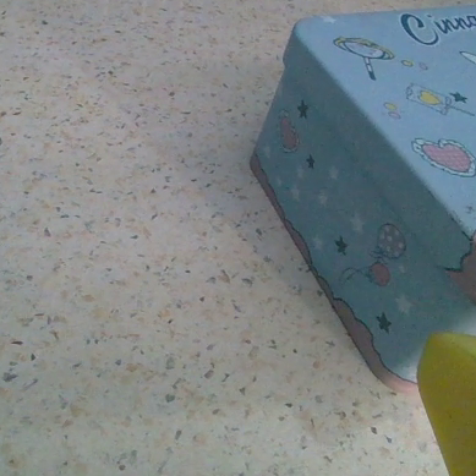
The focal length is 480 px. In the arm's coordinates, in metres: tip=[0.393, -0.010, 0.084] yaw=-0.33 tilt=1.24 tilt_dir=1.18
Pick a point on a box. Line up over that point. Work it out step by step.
Box: pixel (421, 170)
Where the gripper would land: (145, 455)
Gap right in the image ~ 0.070 m
Gap up in the image ~ 0.059 m
Image right, in the arm's axes = (cos(yaw), sin(yaw)) = (cos(-0.33), sin(-0.33)) = (0.946, -0.324)
Image up, in the arm's axes = (-sin(yaw), cos(yaw)) = (0.324, 0.946)
Move = gap right * image right + gap up * image up = 0.070 * (0.946, -0.324) + 0.059 * (0.324, 0.946) = (0.085, 0.033) m
New position = tip + move = (0.393, -0.010) + (0.085, 0.033) = (0.478, 0.023) m
Distance to move = sqrt(0.085**2 + 0.033**2) = 0.091 m
Lined up already (within 0.02 m)? 0.091 >= 0.02, so no
